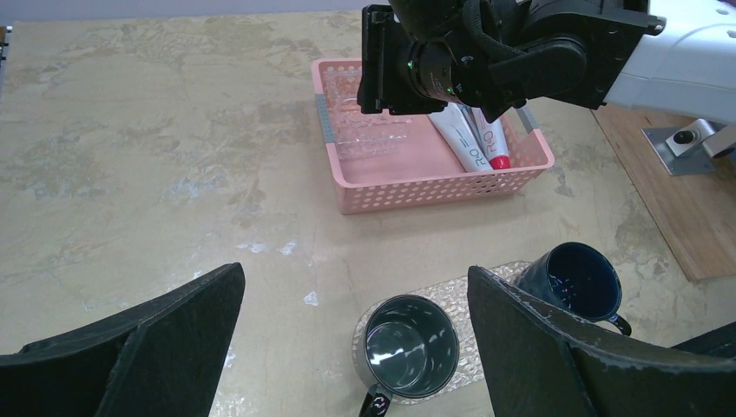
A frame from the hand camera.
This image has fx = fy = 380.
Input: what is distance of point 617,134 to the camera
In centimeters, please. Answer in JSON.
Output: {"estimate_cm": 65.6}
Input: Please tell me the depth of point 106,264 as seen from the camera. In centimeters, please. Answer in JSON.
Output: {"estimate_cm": 41.6}
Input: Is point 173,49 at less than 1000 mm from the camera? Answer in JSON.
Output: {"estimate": true}
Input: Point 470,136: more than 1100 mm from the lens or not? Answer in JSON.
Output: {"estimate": false}
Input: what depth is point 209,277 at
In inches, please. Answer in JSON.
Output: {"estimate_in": 4.8}
